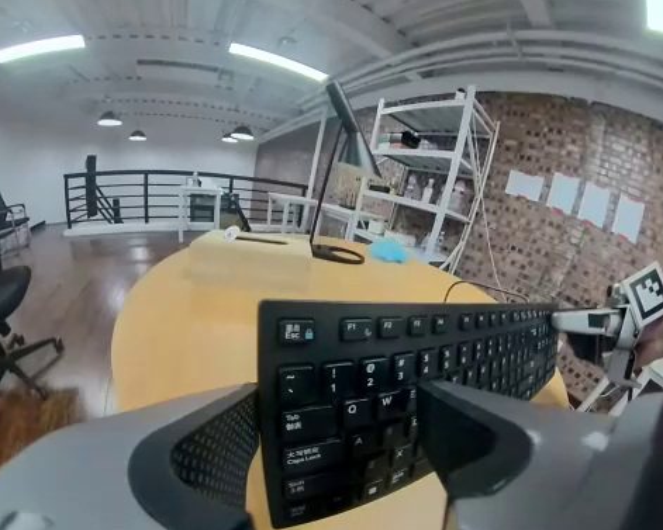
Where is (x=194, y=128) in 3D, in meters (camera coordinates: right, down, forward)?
(-3.606, -3.682, 4.672)

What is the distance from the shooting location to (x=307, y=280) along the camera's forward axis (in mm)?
405

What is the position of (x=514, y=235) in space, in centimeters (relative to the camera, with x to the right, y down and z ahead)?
(148.8, -27.9, 140.0)

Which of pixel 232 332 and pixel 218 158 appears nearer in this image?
pixel 232 332

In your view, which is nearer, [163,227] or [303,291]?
[303,291]

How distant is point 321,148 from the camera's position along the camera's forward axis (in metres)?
3.760

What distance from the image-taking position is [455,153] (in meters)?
1.273

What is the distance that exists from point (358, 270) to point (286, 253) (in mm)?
281

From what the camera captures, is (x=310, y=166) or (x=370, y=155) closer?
(x=370, y=155)

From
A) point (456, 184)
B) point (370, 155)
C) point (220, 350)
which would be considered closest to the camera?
point (220, 350)

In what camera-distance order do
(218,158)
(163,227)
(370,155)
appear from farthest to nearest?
(218,158), (163,227), (370,155)

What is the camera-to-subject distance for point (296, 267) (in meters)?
0.394

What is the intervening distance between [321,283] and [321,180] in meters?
3.664

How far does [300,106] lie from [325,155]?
1.325m

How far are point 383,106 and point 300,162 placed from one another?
2973 millimetres

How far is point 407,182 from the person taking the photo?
2288 millimetres

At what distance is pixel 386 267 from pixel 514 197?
1601mm

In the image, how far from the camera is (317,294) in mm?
420

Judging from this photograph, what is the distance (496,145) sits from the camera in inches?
57.98

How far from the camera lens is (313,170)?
12.395ft

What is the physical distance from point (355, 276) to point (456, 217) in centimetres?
143.1

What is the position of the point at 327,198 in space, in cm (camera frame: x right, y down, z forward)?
(-7.9, -115.7, 364.7)

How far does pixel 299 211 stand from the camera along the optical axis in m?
4.034
